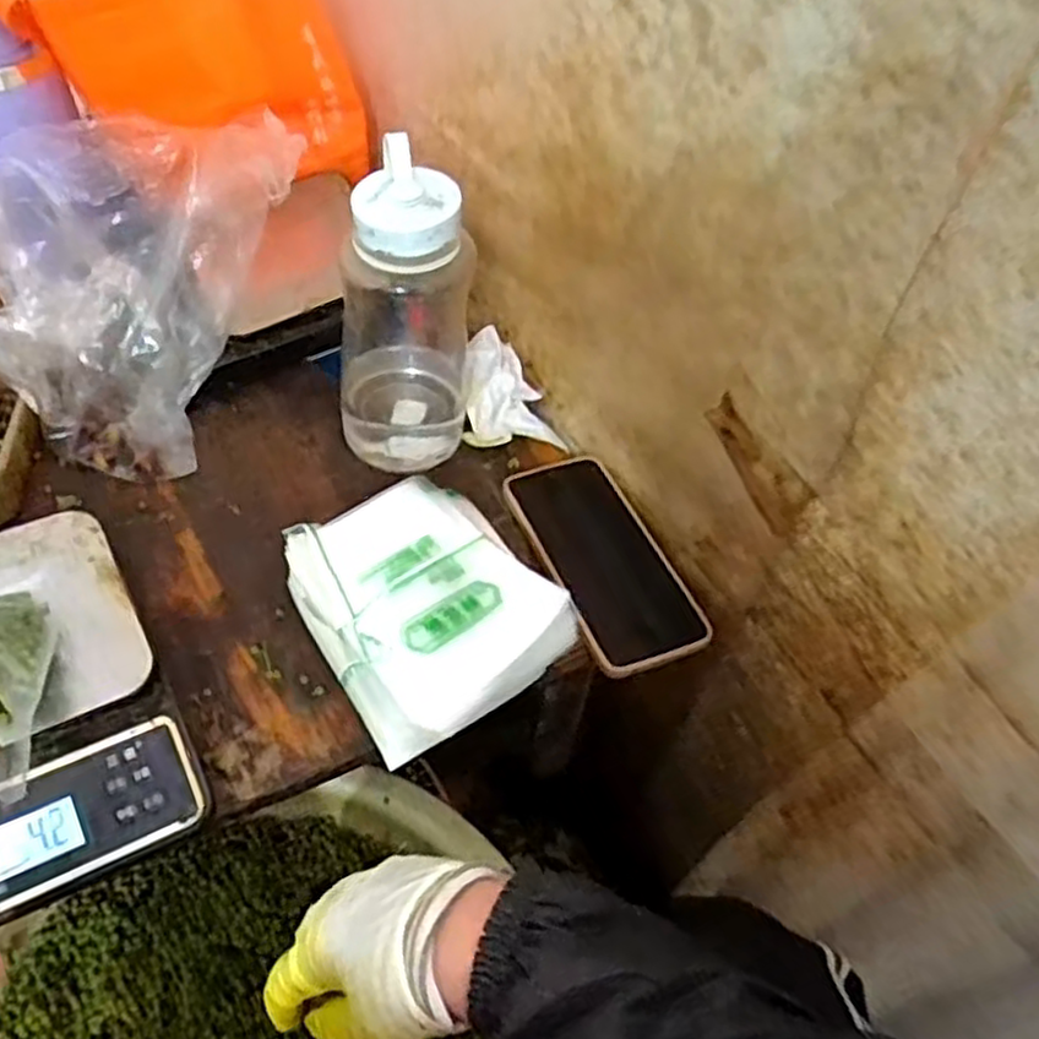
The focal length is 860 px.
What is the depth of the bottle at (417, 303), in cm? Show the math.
Opposite edges: (404, 131), (380, 470)
Real size ≈ 23.1 cm
Apparent size = √((404 − 380)² + (470 − 131)²) = 340 px
Distance = focal length × real size ÷ apparent size = 860 × 23.1 ÷ 340 = 58.4 cm
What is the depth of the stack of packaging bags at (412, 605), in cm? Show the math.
Opposite edges: (373, 496), (495, 709)
Real size ≈ 15.0 cm
Apparent size = √((495 − 373)² + (709 − 496)²) = 245 px
Distance = focal length × real size ÷ apparent size = 860 × 15.0 ÷ 245 = 52.7 cm
